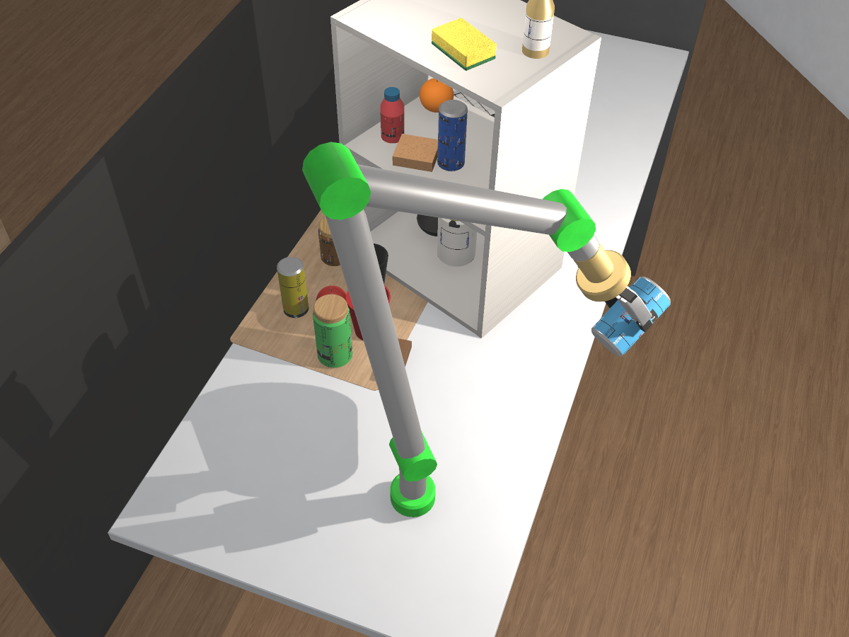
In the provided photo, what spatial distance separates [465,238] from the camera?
77.75 inches

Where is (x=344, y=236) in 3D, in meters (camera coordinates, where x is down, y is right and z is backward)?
(-0.098, -0.094, -1.121)

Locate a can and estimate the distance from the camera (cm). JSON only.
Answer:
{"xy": [452, 135], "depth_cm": 175.2}

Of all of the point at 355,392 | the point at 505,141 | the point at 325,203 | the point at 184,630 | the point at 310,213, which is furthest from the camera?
the point at 310,213

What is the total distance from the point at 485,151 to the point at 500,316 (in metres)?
0.34

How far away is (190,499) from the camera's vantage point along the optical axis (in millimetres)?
1676

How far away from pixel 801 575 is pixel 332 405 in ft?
4.96

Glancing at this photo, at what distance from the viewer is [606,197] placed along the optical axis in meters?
2.22

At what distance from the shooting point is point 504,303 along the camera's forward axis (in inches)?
75.71

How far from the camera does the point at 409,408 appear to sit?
1434mm

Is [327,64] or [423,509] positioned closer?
[423,509]

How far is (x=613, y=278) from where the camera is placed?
1.41 meters

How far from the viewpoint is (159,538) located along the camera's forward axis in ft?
5.33

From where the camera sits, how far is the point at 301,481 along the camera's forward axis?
1.70 meters

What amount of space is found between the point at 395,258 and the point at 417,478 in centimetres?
62.8

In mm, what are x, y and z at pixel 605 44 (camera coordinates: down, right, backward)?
(-763, 506, -2636)

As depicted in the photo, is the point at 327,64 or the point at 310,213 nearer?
the point at 327,64

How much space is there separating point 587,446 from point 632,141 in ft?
3.12
